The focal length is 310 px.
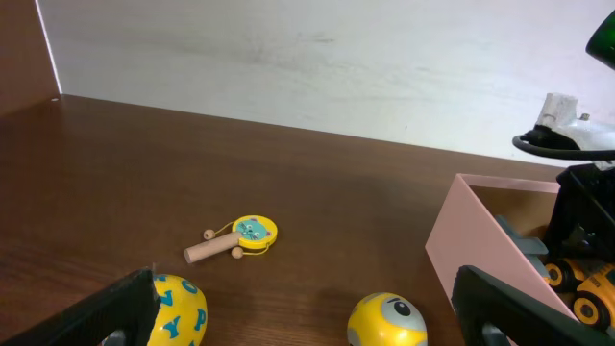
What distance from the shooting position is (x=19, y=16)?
540 millimetres

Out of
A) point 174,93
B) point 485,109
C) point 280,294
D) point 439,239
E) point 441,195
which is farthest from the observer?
point 174,93

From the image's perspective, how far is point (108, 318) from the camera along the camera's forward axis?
73mm

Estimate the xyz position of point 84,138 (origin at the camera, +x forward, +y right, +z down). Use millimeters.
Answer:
(489, -356, -55)

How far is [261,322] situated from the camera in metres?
0.263

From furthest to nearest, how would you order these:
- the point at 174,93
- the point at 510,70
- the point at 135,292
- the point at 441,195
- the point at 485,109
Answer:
the point at 174,93 → the point at 485,109 → the point at 510,70 → the point at 441,195 → the point at 135,292

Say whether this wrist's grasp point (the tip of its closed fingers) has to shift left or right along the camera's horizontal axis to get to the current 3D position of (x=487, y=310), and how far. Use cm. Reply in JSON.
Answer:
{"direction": "right", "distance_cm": 4.6}

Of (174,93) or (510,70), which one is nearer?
(510,70)

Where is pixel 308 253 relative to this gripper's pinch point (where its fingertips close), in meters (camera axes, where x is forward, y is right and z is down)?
(0.243, 0.001, 0.052)

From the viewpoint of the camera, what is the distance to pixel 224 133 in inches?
22.33

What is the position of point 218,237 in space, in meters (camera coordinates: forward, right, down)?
(0.320, -0.093, 0.066)

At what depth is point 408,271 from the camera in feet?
1.096

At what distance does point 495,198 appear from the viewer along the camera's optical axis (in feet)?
1.072

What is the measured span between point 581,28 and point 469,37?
17.3cm

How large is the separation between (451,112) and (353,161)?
8.67 inches

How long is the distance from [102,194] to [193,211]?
0.118 meters

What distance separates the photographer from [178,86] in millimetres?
605

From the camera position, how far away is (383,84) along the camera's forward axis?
1.866 ft

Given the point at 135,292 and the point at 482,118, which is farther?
the point at 482,118

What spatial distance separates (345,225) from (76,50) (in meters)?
0.610

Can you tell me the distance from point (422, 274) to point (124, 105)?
62.2 cm

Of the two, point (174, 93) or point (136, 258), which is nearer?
point (136, 258)

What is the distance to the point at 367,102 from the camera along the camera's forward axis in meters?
0.588

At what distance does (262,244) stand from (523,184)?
27.8cm

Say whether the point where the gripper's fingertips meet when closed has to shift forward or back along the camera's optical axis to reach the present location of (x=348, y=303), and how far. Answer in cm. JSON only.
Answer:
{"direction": "forward", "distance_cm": 19.5}

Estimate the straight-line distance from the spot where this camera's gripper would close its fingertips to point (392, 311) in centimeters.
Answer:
15.3

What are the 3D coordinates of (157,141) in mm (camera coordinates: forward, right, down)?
(512, -250, -53)
